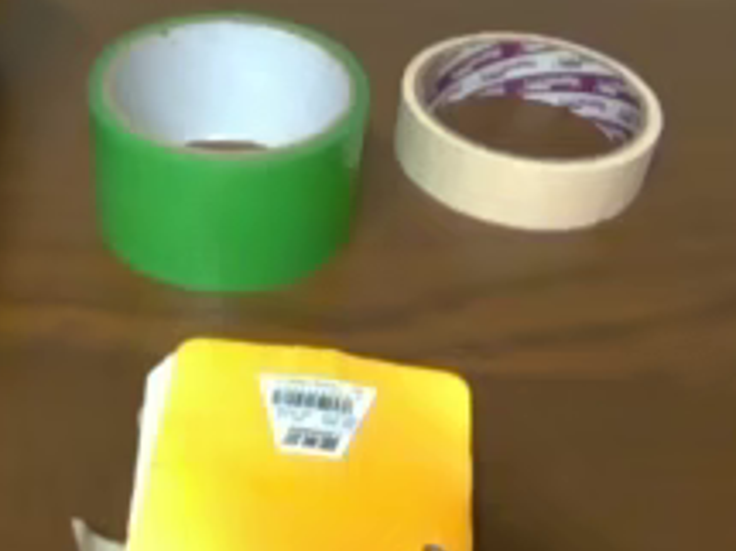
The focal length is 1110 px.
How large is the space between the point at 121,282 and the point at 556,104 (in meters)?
0.193

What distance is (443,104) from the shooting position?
0.439 metres

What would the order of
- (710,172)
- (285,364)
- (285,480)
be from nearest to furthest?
(285,480) → (285,364) → (710,172)

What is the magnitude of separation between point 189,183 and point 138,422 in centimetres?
7.2

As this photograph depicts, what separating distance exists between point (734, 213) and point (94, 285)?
223 millimetres

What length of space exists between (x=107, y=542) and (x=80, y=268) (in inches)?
4.17

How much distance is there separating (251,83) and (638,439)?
174mm

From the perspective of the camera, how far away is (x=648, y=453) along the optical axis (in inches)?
12.71

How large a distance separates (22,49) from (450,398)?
25.1cm

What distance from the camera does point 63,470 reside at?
0.952ft

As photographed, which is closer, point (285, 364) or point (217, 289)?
point (285, 364)

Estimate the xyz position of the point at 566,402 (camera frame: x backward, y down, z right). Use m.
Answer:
(-0.333, 0.036, 0.055)

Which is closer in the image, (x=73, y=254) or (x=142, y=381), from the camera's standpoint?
(x=142, y=381)

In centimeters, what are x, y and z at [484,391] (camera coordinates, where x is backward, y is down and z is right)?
(-33.1, 3.3, 3.2)

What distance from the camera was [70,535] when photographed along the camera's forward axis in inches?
10.83

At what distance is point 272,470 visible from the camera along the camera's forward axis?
277 mm

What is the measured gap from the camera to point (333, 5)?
49.9cm

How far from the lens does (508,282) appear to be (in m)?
0.370

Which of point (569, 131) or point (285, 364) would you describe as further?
point (569, 131)

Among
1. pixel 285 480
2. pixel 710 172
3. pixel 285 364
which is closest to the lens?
pixel 285 480

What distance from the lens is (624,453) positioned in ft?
1.055

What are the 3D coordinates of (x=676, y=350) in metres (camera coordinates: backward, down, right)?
(-0.355, 0.022, 0.090)

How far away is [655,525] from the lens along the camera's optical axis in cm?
30.4
